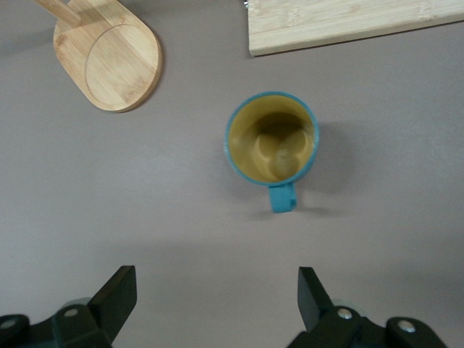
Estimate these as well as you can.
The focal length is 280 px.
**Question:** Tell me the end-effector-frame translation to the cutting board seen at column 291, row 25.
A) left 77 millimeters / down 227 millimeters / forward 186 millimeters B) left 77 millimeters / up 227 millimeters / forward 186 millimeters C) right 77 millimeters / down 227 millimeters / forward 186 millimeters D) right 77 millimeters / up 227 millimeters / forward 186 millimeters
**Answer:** D

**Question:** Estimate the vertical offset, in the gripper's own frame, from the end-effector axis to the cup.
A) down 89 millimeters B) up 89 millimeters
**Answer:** B

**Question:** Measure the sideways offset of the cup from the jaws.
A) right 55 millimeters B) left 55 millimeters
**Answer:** A

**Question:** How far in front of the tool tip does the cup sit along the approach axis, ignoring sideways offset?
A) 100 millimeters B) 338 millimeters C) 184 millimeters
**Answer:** C

